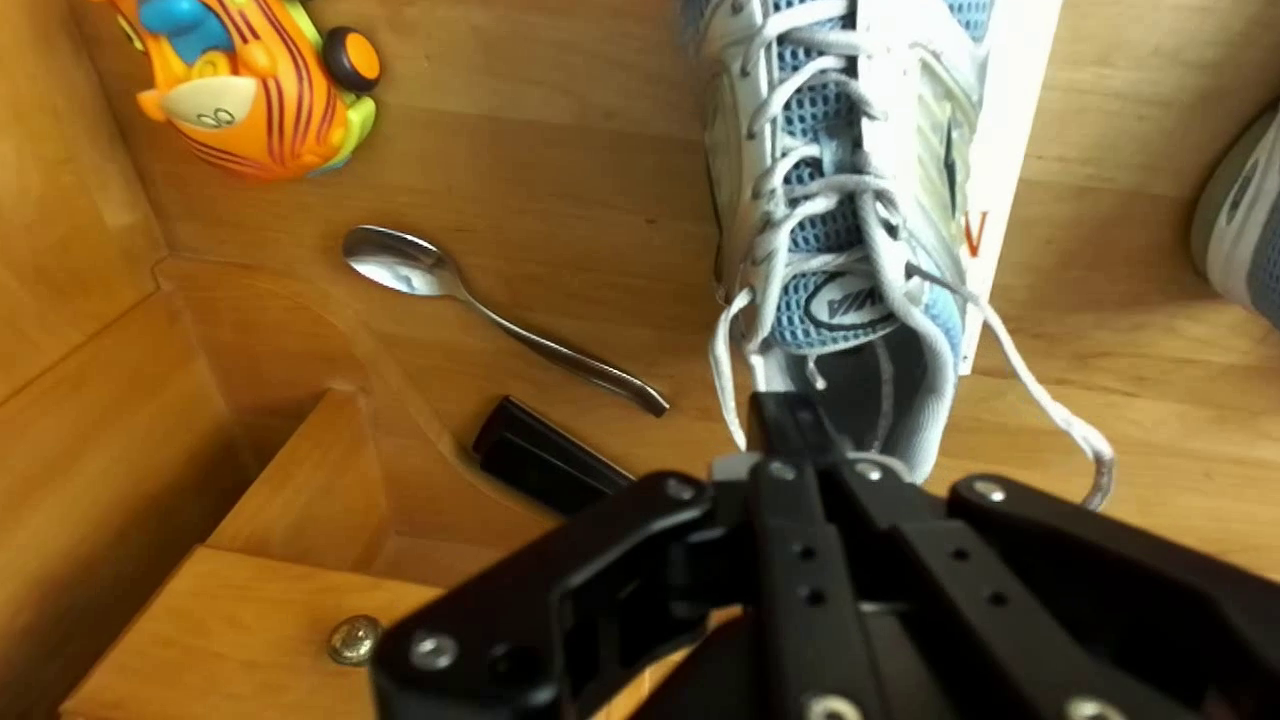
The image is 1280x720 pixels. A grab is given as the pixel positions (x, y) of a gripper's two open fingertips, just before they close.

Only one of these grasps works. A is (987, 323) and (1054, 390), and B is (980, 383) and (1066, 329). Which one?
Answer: B

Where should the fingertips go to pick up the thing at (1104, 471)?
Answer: [[1001, 378], [1057, 353]]

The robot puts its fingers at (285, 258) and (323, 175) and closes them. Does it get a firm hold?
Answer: No

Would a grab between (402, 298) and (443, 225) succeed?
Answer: Yes

